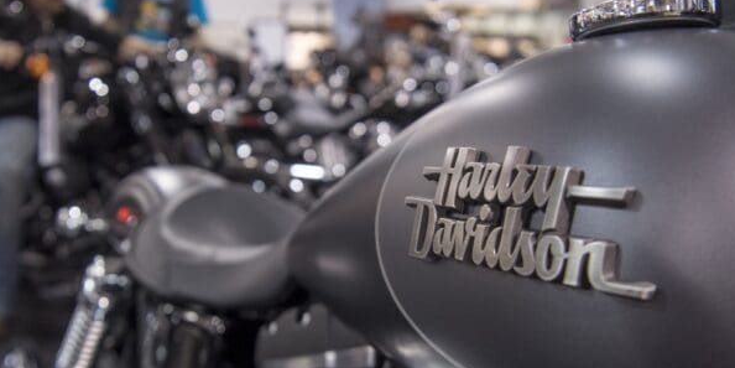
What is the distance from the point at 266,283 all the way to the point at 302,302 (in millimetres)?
67

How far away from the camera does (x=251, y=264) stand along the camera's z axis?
1.19 m

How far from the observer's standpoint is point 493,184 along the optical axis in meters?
0.67

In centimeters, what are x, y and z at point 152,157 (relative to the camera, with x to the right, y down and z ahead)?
(-92, -11, 350)

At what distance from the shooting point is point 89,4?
14.2m

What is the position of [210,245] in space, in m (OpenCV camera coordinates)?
(-0.26, 0.10, 1.35)

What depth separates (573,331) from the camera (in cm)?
61

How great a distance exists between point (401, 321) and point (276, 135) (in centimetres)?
414

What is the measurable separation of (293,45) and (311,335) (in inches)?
661

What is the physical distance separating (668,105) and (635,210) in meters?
0.08

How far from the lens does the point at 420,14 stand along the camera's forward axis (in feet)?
61.9

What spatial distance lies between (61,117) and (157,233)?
2.20 meters

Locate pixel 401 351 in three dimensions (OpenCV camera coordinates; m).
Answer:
(0.03, 0.16, 0.80)

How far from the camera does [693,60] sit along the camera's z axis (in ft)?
2.05

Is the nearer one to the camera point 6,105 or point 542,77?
point 542,77

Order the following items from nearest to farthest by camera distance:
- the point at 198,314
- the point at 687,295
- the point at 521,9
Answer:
the point at 687,295
the point at 198,314
the point at 521,9

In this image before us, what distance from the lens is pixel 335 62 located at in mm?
9916

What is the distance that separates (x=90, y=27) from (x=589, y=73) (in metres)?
3.33

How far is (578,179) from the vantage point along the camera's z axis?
0.61 meters

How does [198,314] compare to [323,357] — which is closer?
[323,357]

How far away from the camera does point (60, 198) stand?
341 cm

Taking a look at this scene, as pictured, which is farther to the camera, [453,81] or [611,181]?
[453,81]

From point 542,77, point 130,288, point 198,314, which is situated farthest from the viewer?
point 130,288
